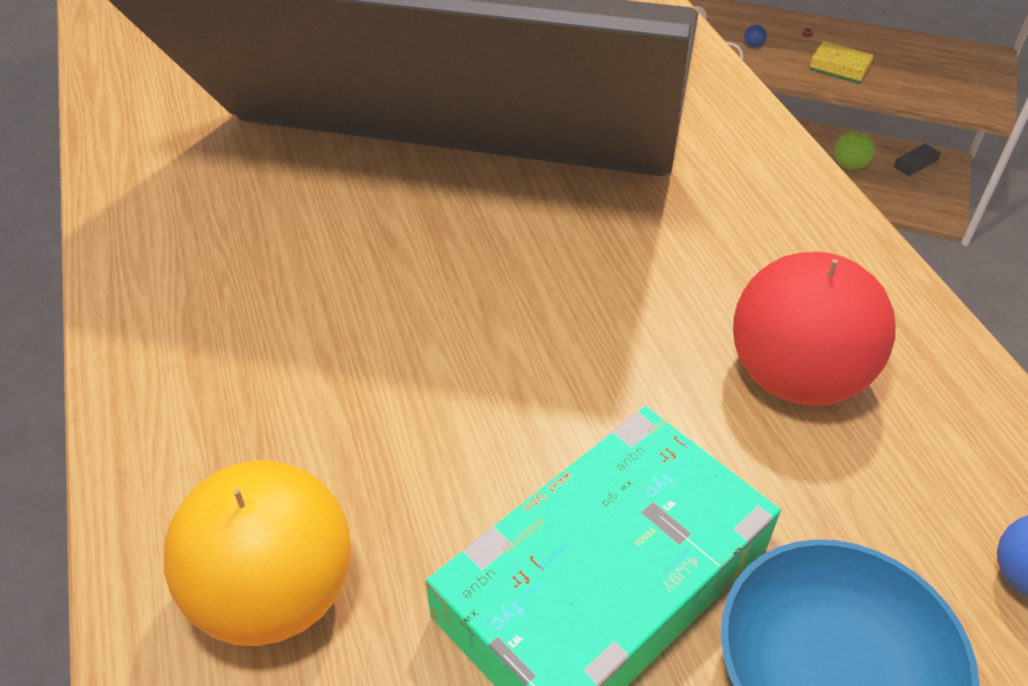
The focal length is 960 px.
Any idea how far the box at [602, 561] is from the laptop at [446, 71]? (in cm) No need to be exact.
Going straight from the box at [602, 561] to the laptop at [446, 71] covers 29 cm.
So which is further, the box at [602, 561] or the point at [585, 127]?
Checking the box at [602, 561] against the point at [585, 127], the farther from the camera turns out to be the point at [585, 127].
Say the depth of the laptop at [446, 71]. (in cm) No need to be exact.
The laptop at [446, 71] lies at roughly 54 cm from the camera.
